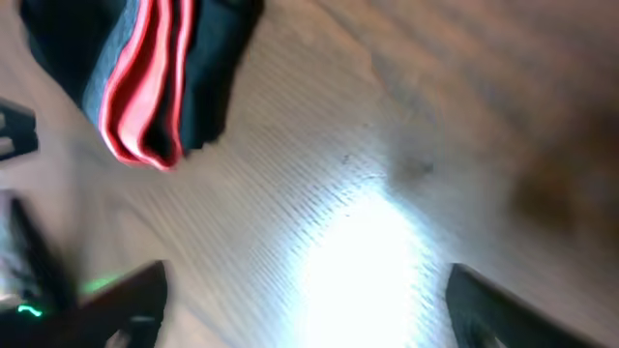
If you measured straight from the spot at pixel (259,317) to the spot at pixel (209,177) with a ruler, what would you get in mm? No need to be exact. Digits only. 95
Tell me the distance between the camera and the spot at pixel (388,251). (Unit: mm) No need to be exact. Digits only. 144
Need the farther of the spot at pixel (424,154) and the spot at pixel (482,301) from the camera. spot at pixel (424,154)
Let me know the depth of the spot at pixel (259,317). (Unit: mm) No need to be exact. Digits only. 194
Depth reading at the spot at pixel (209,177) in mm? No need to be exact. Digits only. 210
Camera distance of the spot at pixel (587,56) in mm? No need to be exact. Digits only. 101
